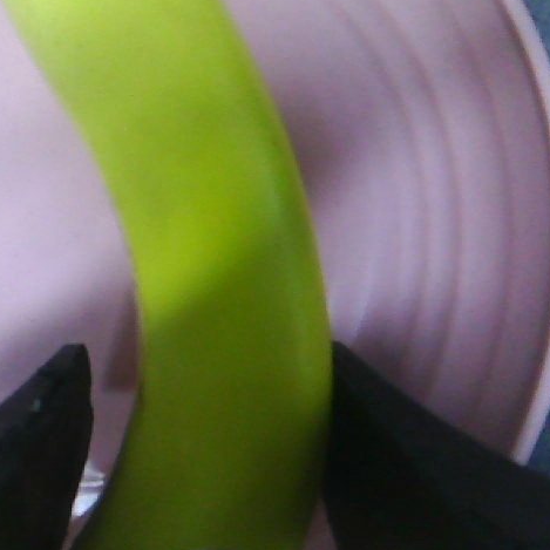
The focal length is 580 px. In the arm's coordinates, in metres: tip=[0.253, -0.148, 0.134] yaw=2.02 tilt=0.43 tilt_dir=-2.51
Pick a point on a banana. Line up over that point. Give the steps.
Banana: at (211, 286)
Where the gripper would land: (198, 414)
Error right in the image ≈ 0.004 m
Error up in the image ≈ 0.026 m
Image right, in the arm's axes = (cos(yaw), sin(yaw)) = (cos(2.02), sin(2.02)) = (-0.434, 0.901)
Image up, in the arm's axes = (-sin(yaw), cos(yaw)) = (-0.901, -0.434)
Move = error right × image right + error up × image up = 0.004 × (-0.434, 0.901) + 0.026 × (-0.901, -0.434) = (-0.025, -0.008) m
Target = tip + move = (0.253, -0.148) + (-0.025, -0.008) = (0.228, -0.156) m
Length of the move = √((-0.025)² + (-0.008)²) = 0.026 m
Already lined up (within 0.02 m)? 0.026 ≥ 0.02, so no
